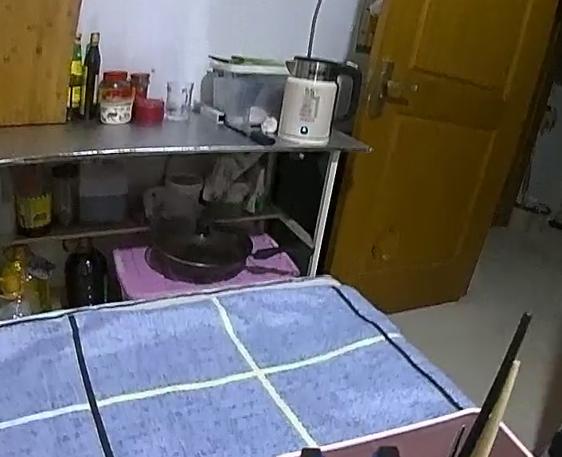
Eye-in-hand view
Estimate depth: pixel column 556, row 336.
1988 mm.

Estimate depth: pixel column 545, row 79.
2986 mm.

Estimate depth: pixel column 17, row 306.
1281 mm.

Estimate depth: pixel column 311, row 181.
1639 mm.

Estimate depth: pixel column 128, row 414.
395 mm.

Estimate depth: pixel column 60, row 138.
1177 mm.

